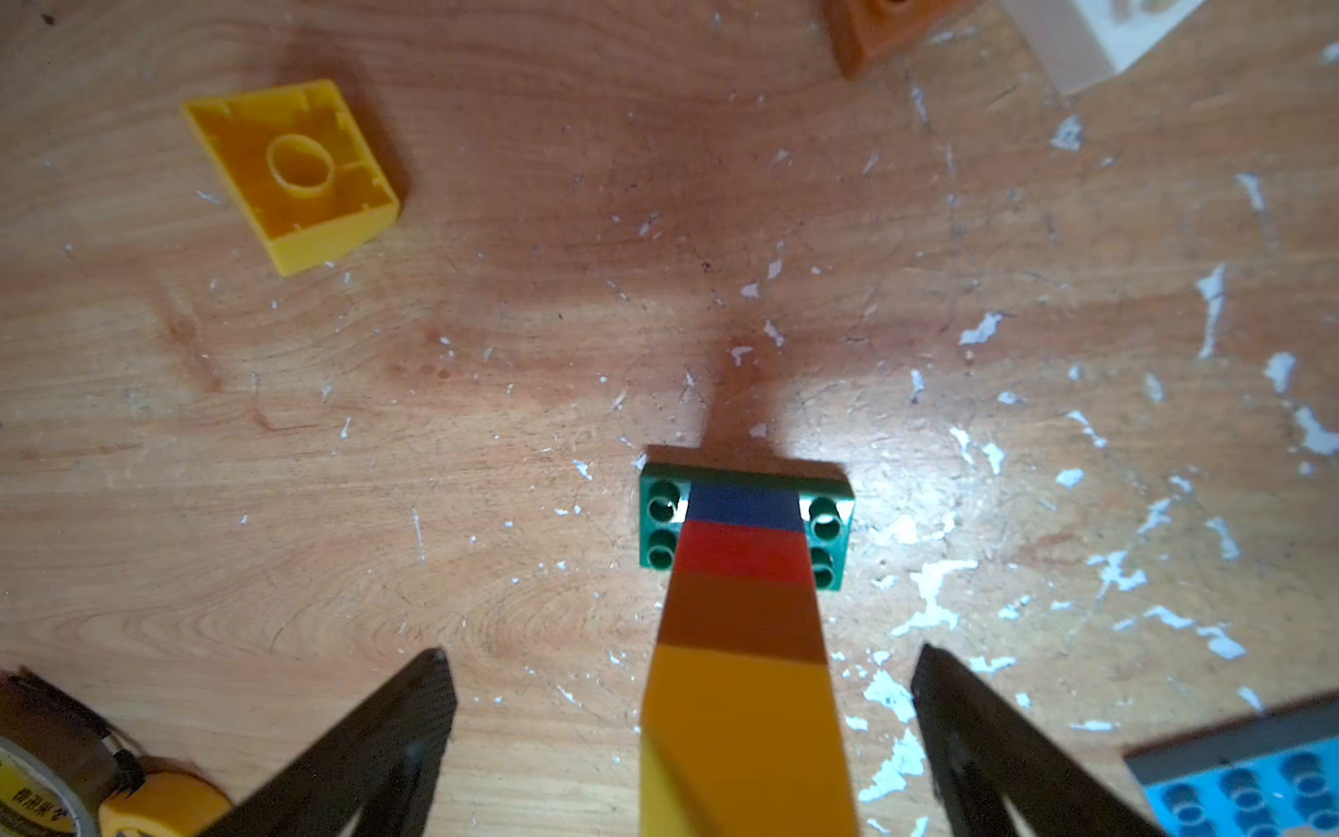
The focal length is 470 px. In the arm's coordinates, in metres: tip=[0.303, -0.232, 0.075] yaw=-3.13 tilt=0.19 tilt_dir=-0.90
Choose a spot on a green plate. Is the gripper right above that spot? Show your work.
Green plate: at (660, 519)
Where the gripper would land: (677, 670)
Gap right in the picture ≈ -0.011 m
Gap up in the picture ≈ 0.001 m
Picture right, in the arm's axes = (cos(yaw), sin(yaw)) = (cos(-3.13), sin(-3.13)) = (-1.000, -0.012)
Picture up, in the arm's axes = (-sin(yaw), cos(yaw)) = (0.012, -1.000)
Move = gap right × picture right + gap up × picture up = -0.011 × (-1.000, -0.012) + 0.001 × (0.012, -1.000) = (0.011, -0.001) m
New position = tip + move = (0.303, -0.232) + (0.011, -0.001) = (0.314, -0.233) m
Distance to move = √(0.011² + (-0.001)²) = 0.011 m
Lined up (within 0.02 m)? 0.011 < 0.02, so yes
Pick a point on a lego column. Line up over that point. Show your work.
Lego column: at (742, 615)
Where the gripper would land: (677, 670)
Gap right in the picture ≈ 0.012 m
Gap up in the picture ≈ 0.010 m
Picture right, in the arm's axes = (cos(yaw), sin(yaw)) = (cos(-3.13), sin(-3.13)) = (-1.000, -0.012)
Picture up, in the arm's axes = (-sin(yaw), cos(yaw)) = (0.012, -1.000)
Move = gap right × picture right + gap up × picture up = 0.012 × (-1.000, -0.012) + 0.010 × (0.012, -1.000) = (-0.012, -0.010) m
New position = tip + move = (0.303, -0.232) + (-0.012, -0.010) = (0.291, -0.242) m
Distance to move = √((-0.012)² + (-0.010)²) = 0.016 m
Lined up before moving (within 0.02 m)? 0.016 < 0.02, so yes
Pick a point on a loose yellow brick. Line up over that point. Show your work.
Loose yellow brick: at (293, 174)
Where the gripper would land: (677, 670)
Gap right in the picture ≈ -0.104 m
Gap up in the picture ≈ 0.093 m
Picture right, in the arm's axes = (cos(yaw), sin(yaw)) = (cos(-3.13), sin(-3.13)) = (-1.000, -0.012)
Picture up, in the arm's axes = (-sin(yaw), cos(yaw)) = (0.012, -1.000)
Move = gap right × picture right + gap up × picture up = -0.104 × (-1.000, -0.012) + 0.093 × (0.012, -1.000) = (0.105, -0.092) m
New position = tip + move = (0.303, -0.232) + (0.105, -0.092) = (0.408, -0.324) m
Distance to move = √(0.105² + (-0.092)²) = 0.140 m
Lined up before moving (within 0.02 m)? 0.140 ≥ 0.02, so no
